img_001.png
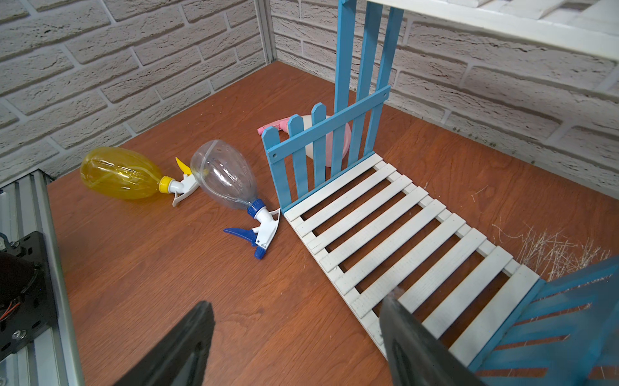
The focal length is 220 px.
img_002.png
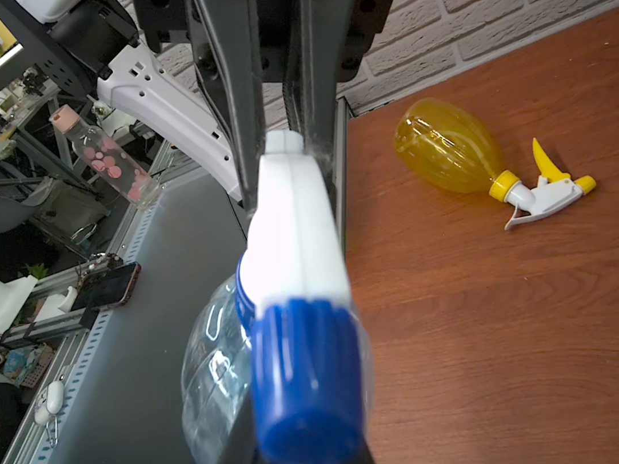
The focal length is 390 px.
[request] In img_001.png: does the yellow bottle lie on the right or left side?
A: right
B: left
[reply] B: left
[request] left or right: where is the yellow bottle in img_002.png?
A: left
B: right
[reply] B: right
